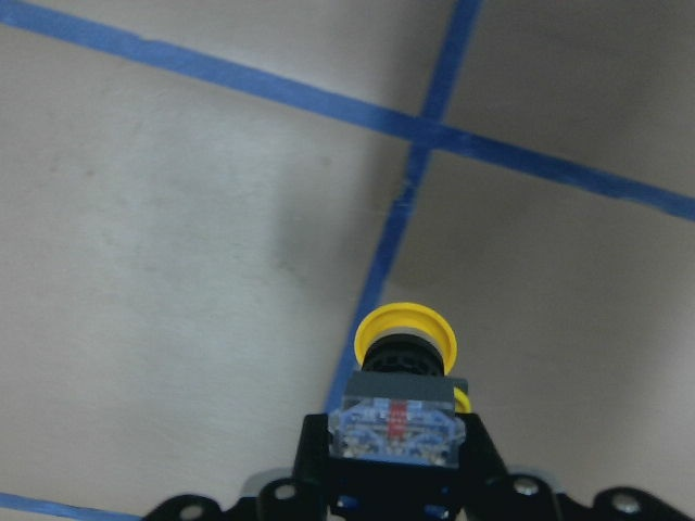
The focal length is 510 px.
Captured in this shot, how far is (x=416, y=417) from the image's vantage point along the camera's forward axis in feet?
0.44

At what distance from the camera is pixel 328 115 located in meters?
0.21

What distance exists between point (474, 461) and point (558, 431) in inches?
7.01

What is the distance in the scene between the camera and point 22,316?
0.23 meters

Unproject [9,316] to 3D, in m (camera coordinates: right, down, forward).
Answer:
(-0.160, 0.026, 0.233)

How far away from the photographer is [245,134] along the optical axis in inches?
8.24

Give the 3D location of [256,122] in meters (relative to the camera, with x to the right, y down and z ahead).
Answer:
(-0.041, -0.056, 0.208)

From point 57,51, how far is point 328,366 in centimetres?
17.7

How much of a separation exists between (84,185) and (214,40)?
8.2cm

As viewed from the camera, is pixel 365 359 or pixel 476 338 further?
pixel 476 338

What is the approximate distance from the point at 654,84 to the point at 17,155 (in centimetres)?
26.5

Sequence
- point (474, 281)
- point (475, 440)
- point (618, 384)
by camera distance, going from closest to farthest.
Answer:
point (475, 440)
point (474, 281)
point (618, 384)

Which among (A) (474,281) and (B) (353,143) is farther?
(A) (474,281)

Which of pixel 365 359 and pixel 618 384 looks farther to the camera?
pixel 618 384

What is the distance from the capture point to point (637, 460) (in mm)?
290

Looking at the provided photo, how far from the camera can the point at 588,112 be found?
21.4 cm

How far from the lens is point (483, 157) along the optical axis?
219 mm

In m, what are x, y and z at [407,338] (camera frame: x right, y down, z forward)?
(0.019, 0.028, 0.183)

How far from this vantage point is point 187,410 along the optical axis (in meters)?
0.26

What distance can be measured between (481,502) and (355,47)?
16.4cm

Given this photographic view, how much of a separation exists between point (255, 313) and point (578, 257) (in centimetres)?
15.4

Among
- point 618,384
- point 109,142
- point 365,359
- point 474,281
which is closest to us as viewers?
point 365,359

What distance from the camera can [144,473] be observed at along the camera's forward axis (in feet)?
0.89
